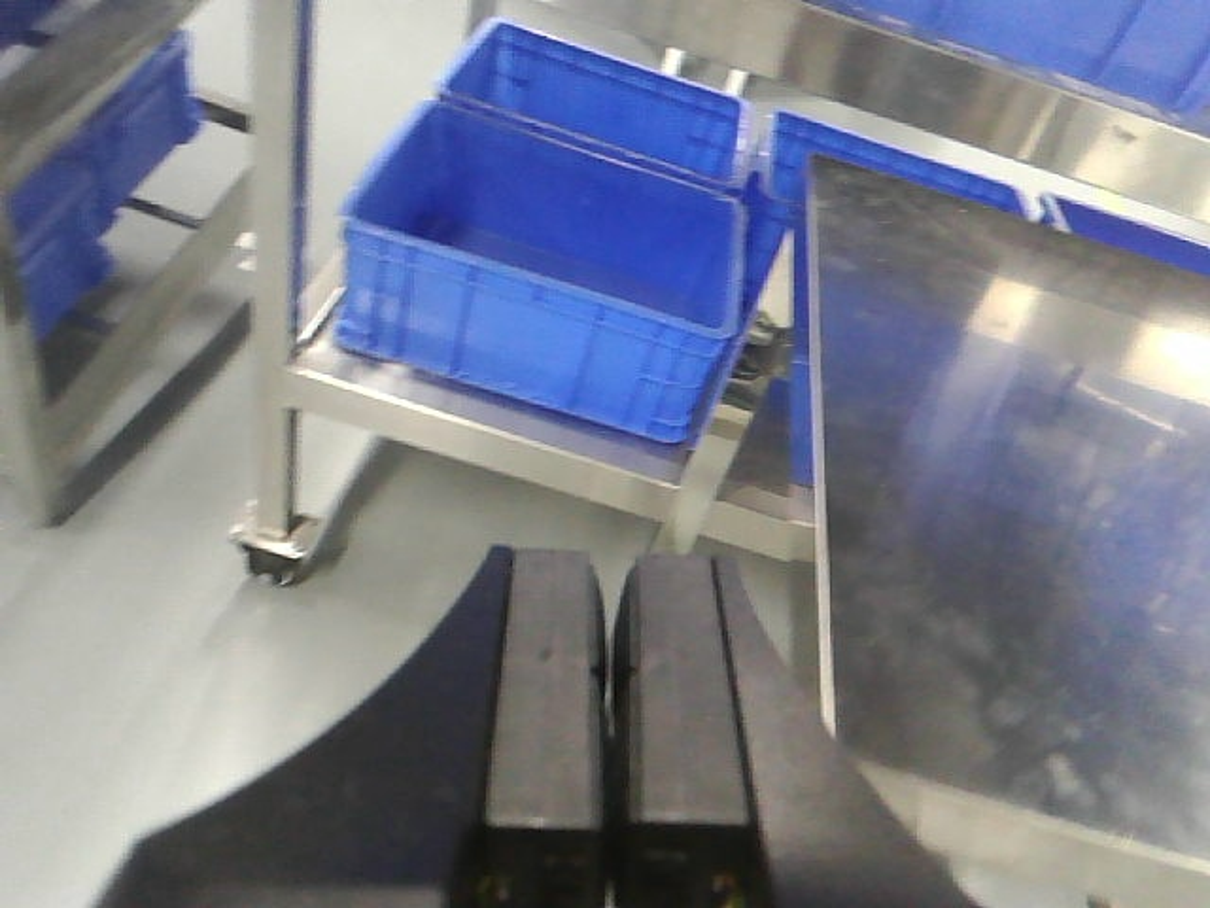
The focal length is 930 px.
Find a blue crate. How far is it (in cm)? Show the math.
Location: (549, 326)
Opposite edges: (347, 211), (739, 326)
Span in the image = √((739 - 347)² + (326 - 211)²) = 409 px
Real span ≈ 42.2 cm
Distance = focal length · real span / span in the image = 930 · 42.2 / 409 = 96.0 cm
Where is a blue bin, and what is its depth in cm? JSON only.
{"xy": [1140, 48], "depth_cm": 68.1}
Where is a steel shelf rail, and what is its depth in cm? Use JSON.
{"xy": [78, 70], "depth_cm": 89.2}
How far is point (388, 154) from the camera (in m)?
1.024
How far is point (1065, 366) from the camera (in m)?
0.576
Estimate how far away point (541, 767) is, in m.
0.079
